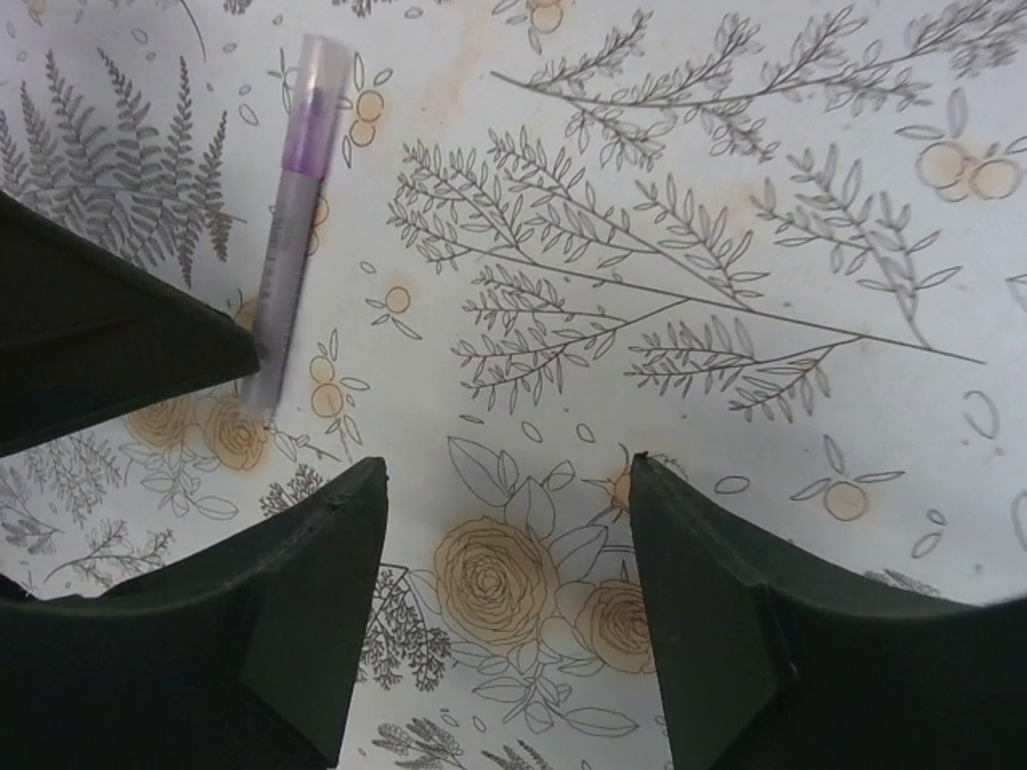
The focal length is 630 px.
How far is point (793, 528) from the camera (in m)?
0.152
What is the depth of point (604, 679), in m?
0.175
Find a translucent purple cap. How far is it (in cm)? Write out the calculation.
Position in the image: (323, 60)
Edge pixels: (301, 173), (328, 39)
Apparent size = √((328 - 301)² + (173 - 39)²) = 137 px
True size ≈ 4.1 cm
Depth = focal length · true size / apparent size = 630 · 4.1 / 137 = 18.9 cm
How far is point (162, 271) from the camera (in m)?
0.227
